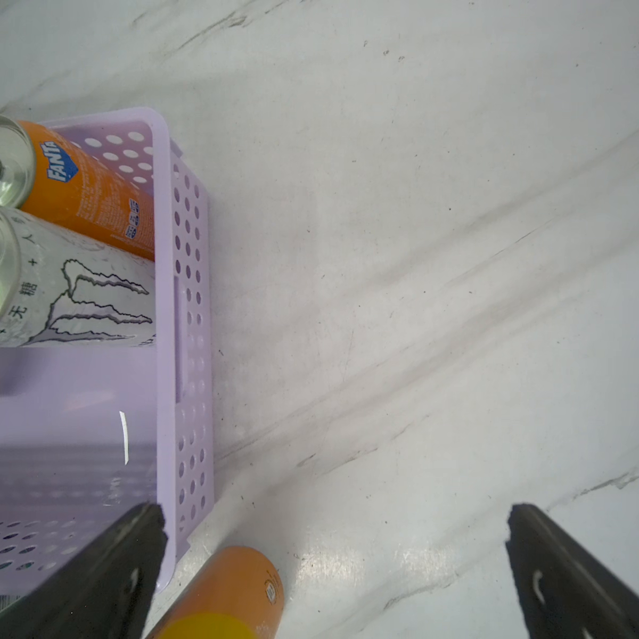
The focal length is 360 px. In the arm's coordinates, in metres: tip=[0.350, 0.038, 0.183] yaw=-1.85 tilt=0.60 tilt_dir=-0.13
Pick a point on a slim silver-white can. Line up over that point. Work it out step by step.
Slim silver-white can: at (20, 287)
Spot straight below the gripper: (362, 426)
Gap right in the image ~ -0.131 m
Gap up in the image ~ 0.068 m
Image right, in the arm's axes = (cos(yaw), sin(yaw)) = (cos(-1.85), sin(-1.85)) = (-0.276, -0.961)
Image up, in the arm's axes = (-sin(yaw), cos(yaw)) = (0.961, -0.276)
Move = gap right * image right + gap up * image up = -0.131 * (-0.276, -0.961) + 0.068 * (0.961, -0.276) = (0.102, 0.107) m
Target = tip + move = (0.350, 0.038) + (0.102, 0.107) = (0.452, 0.145) m
Distance to move = sqrt(0.102**2 + 0.107**2) = 0.148 m
Lined up already (within 0.02 m)? 0.148 >= 0.02, so no
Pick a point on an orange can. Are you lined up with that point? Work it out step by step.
Orange can: at (81, 188)
Spot straight below the gripper: (362, 426)
Gap right in the image ~ -0.153 m
Gap up in the image ~ 0.132 m
Image right, in the arm's axes = (cos(yaw), sin(yaw)) = (cos(-1.85), sin(-1.85)) = (-0.276, -0.961)
Image up, in the arm's axes = (-sin(yaw), cos(yaw)) = (0.961, -0.276)
Move = gap right * image right + gap up * image up = -0.153 * (-0.276, -0.961) + 0.132 * (0.961, -0.276) = (0.169, 0.111) m
Target = tip + move = (0.350, 0.038) + (0.169, 0.111) = (0.519, 0.149) m
Distance to move = sqrt(0.169**2 + 0.111**2) = 0.202 m
Lined up (within 0.02 m)? 0.202 >= 0.02, so no
